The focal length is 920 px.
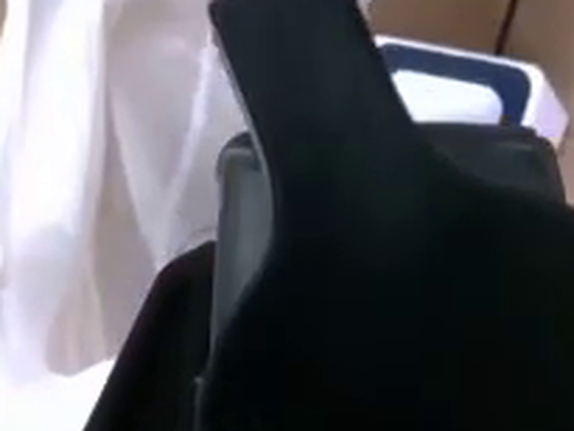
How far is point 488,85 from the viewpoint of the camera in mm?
430

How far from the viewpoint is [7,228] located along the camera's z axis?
1.755ft

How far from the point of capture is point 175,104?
0.572m

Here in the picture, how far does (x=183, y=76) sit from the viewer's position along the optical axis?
575mm

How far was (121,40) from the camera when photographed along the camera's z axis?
22.65 inches

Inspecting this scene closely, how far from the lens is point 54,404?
0.437 meters

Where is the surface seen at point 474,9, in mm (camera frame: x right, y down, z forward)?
(104, -112, 517)

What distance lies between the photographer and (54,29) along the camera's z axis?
527mm

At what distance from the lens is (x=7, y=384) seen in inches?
19.48

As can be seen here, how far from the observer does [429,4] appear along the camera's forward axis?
0.530 metres
